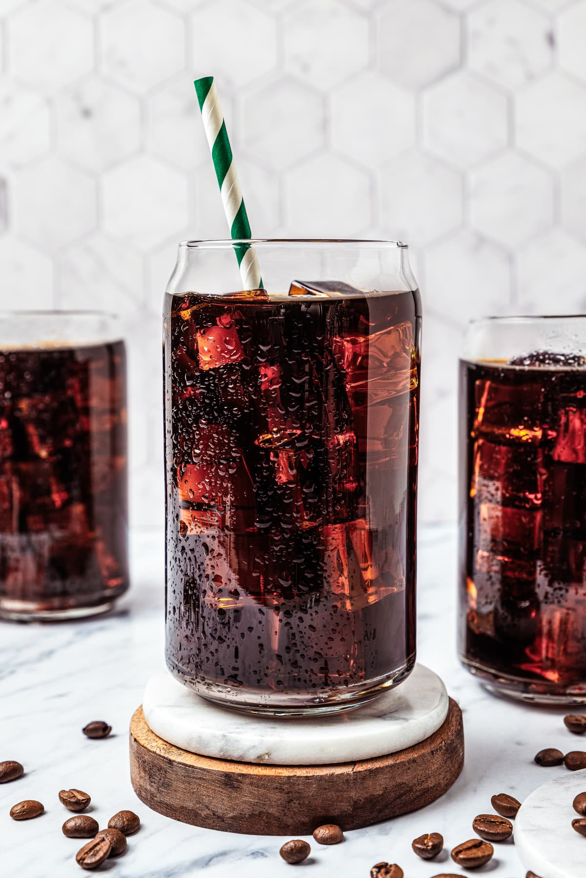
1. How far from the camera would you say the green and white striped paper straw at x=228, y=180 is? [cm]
approx. 40.4 cm
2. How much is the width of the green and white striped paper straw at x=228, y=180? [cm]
approx. 0.6 cm
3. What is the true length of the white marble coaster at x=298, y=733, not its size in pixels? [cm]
approx. 8.5 cm
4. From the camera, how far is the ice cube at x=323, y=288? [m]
approx. 0.388 m
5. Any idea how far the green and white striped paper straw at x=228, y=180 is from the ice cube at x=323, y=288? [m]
approx. 0.046 m
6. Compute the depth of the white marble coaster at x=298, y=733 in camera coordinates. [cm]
approx. 39.9 cm
